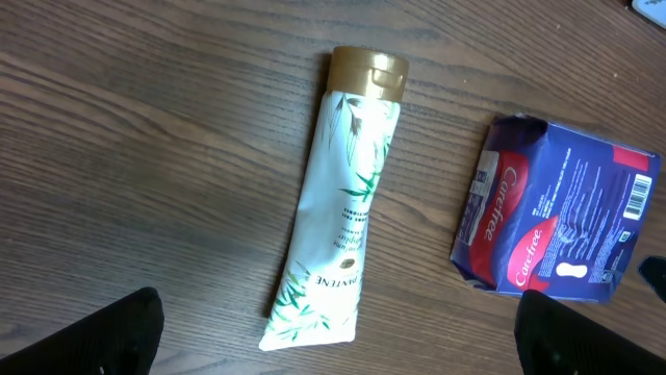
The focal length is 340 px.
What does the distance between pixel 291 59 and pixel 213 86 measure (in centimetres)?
5.3

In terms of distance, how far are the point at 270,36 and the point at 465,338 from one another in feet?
0.977

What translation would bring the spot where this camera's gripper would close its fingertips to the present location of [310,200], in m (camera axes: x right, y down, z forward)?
(-0.015, -0.026, 0.127)

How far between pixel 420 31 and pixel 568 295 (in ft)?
0.729

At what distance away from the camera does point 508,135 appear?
0.244m

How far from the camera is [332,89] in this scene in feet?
0.651

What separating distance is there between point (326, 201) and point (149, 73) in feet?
0.436

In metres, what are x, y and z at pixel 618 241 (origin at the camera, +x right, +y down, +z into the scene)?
(0.212, 0.039, 0.249)

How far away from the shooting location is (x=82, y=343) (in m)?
0.065

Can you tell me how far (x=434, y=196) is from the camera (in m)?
0.269

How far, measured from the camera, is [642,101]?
299mm

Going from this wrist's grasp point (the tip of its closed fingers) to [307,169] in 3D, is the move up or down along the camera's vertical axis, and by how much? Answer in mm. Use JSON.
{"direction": "up", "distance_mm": 47}

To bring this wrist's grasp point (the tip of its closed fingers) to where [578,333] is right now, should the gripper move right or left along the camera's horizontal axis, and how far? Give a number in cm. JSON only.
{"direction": "right", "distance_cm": 5.2}

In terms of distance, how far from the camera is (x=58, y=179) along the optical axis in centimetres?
20.4

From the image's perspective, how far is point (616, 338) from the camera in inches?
2.65

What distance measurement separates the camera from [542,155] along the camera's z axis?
217 millimetres

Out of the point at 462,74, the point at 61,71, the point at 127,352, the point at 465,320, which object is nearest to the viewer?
the point at 127,352

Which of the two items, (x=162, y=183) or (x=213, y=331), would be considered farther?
(x=213, y=331)

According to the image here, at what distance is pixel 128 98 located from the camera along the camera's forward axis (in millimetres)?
204

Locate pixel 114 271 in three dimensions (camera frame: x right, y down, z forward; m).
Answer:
(-0.146, 0.055, 0.223)

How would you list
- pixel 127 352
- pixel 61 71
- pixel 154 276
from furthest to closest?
pixel 154 276 → pixel 61 71 → pixel 127 352

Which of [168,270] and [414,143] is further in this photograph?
[414,143]

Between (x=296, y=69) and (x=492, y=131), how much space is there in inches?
6.18

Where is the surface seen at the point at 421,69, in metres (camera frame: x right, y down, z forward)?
(0.063, -0.087, 0.244)

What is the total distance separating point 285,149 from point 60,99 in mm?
134

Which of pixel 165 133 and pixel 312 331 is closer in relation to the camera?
pixel 165 133

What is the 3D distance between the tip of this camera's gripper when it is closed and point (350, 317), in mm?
153
